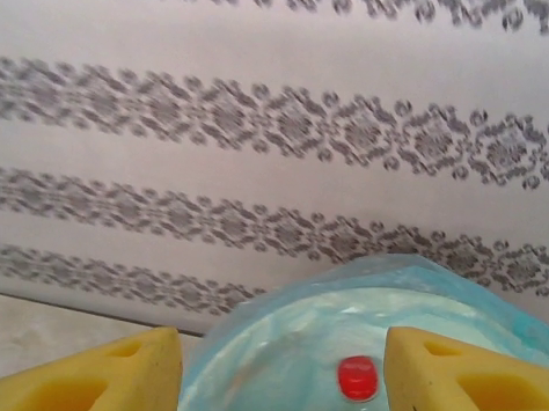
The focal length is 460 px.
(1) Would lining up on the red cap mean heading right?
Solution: Yes
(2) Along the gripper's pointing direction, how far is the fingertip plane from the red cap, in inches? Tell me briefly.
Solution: Around 6.3 inches forward.
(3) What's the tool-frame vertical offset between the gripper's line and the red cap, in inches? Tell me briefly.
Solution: Looks like 7.8 inches down.
